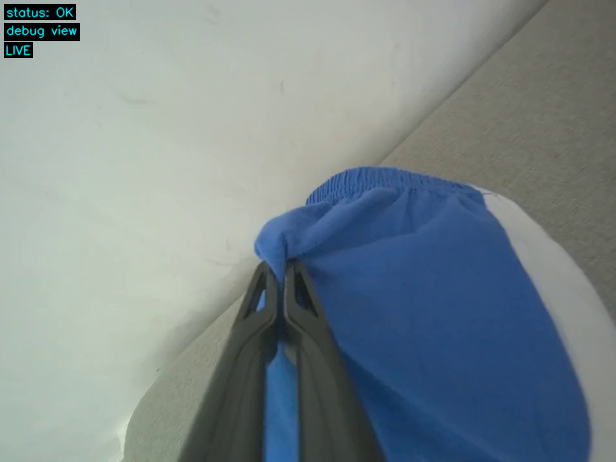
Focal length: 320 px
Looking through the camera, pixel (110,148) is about 25.6 centimetres away.
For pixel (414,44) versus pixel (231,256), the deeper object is pixel (231,256).
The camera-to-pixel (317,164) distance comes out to 41.3 centimetres.
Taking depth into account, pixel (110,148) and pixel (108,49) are 8.0 centimetres apart.
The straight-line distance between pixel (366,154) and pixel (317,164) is 8.6 centimetres.
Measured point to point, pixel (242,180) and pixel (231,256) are 13.0 centimetres apart.
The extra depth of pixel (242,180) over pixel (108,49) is 15.2 centimetres.
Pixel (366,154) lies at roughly 45.7 centimetres from the camera.
